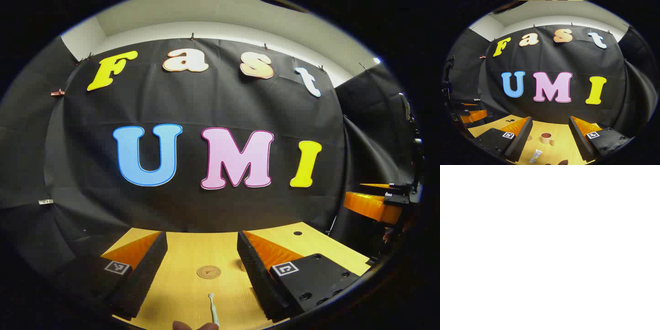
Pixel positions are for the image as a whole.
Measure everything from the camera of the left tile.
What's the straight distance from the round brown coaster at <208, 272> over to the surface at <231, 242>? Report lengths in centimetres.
Straight line: 27.0 cm.
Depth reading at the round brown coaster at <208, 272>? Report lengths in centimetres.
Close to 42.2 cm.
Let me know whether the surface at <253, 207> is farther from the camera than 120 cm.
No
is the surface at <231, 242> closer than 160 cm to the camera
Yes
